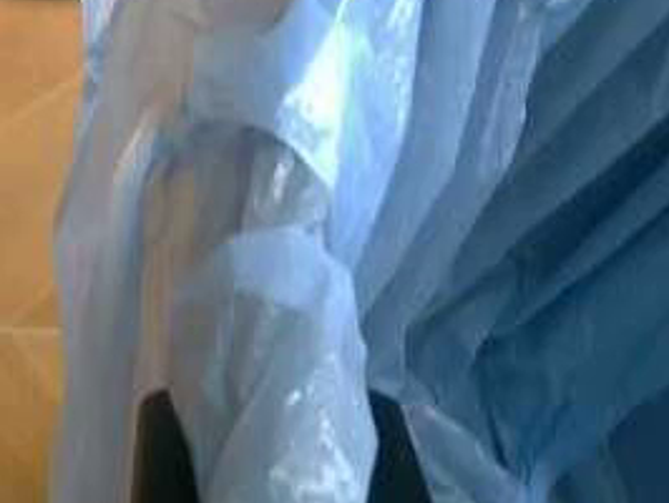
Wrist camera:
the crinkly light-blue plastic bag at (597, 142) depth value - 23.7 centimeters.
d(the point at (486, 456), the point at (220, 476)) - 23.6 centimeters.
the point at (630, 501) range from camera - 30.7 centimeters.
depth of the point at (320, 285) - 9.4 centimeters.
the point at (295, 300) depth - 9.3 centimeters.
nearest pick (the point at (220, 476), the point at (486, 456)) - The point at (220, 476).
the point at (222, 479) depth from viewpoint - 9.2 centimeters.
